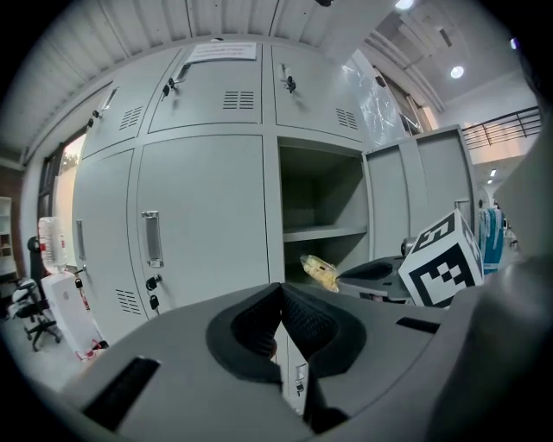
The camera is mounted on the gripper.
Who's closer to the camera, the point at [230, 206] or the point at [301, 292]?
The point at [301, 292]

Who's closer to the camera, the point at [353, 260] or the point at [218, 262]?
The point at [218, 262]

distance camera the point at [193, 110]
Report lengths in centimeters.
19.8 centimeters

How far off is the point at [183, 117] from whoever took this picture, in centimeters?
19.4 centimeters

what is distance of the point at [262, 220] to the camera
Report lengths in centimeters.
23.3 centimeters

I'd like to know the distance between the point at [301, 292] and the point at [183, 117]. Report lengths in centimeters.
35.8 centimeters

